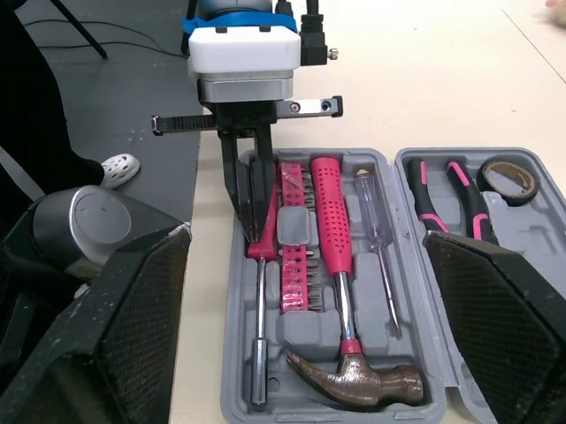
Q1. From pixel (87,189), how far is the hammer at (340,291)?
[A] 448 mm
[B] 262 mm
A1. [B]

Q2. Estimate the real-world distance between pixel (141,251) and pixel (219,216).
[A] 198 mm
[B] 413 mm
A2. [A]

Q3. Work out how far pixel (428,289) is from pixel (215,254).
[A] 71 mm
[B] 35 mm
[C] 17 mm
[D] 146 mm
A3. [D]

Q4. Report the depth value at the hammer at (340,291).
[A] 451 mm
[B] 1953 mm
[C] 217 mm
[D] 939 mm
A4. [C]

Q5. Please report the distance between the lens and pixel (215,254).
[A] 251 mm
[B] 428 mm
A5. [A]

Q6. the camera and pixel (141,251) less than 50 mm apart?
[A] No
[B] Yes
A6. [A]

